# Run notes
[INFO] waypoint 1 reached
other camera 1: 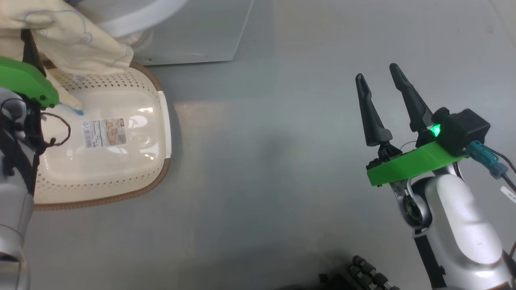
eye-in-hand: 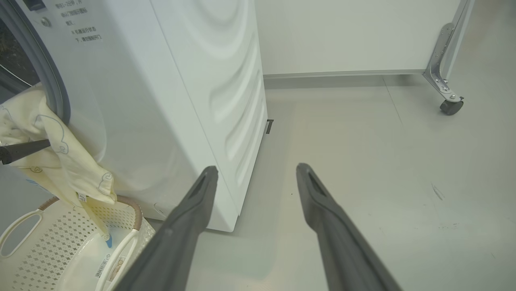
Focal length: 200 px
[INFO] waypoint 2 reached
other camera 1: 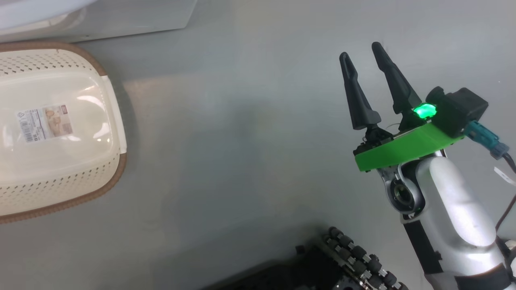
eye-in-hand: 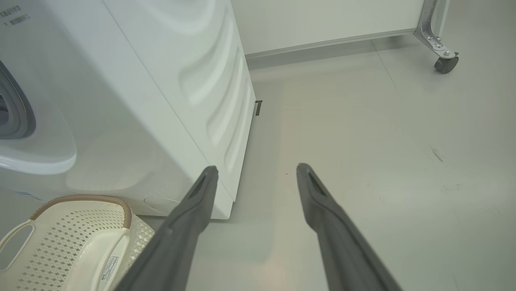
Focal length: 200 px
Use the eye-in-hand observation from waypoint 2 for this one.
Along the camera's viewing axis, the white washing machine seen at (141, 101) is 8.4 inches out.
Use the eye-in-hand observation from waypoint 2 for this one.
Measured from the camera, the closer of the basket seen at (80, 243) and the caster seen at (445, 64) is the basket.
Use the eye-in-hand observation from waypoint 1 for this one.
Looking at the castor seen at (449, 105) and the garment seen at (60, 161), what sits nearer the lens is the garment.
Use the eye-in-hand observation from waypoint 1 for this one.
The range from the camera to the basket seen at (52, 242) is 17.0 inches.
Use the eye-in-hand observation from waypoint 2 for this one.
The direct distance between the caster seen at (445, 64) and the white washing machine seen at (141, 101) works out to 31.7 inches.
